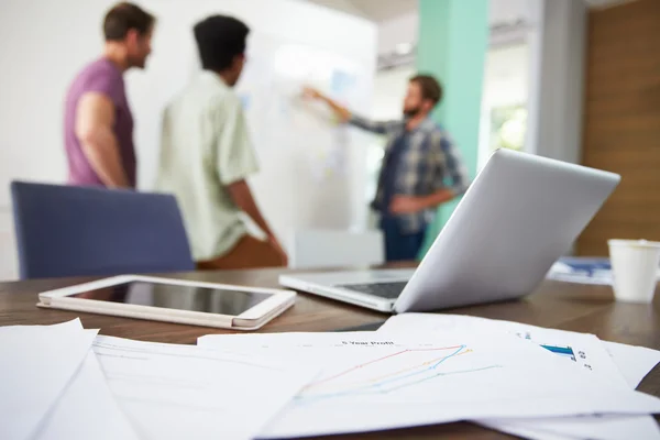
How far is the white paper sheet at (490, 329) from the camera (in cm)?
54.2
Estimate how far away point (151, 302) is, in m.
0.605
